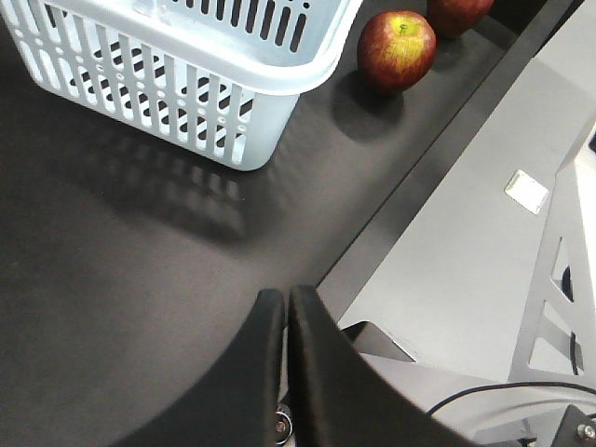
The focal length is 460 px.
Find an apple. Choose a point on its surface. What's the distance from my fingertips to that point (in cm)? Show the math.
Where the fingertips would meet: at (290, 317), depth ~ 12.0 cm
Apple: at (398, 39), depth ~ 43.5 cm
Ahead = object depth - fingertip depth = 43.5 - 12.0 = 31.5 cm
Right of the fingertips ~ 10.2 cm
Down from the fingertips ~ -18.3 cm
Distance = sqrt(ahead**2 + right**2 + down**2) = sqrt(31.5**2 + 10.2**2 + (-18.3)**2) = 37.8 cm
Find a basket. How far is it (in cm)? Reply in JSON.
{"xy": [237, 60], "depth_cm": 27.3}
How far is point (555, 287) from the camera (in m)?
0.42
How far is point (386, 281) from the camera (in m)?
1.26
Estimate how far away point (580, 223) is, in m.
0.38
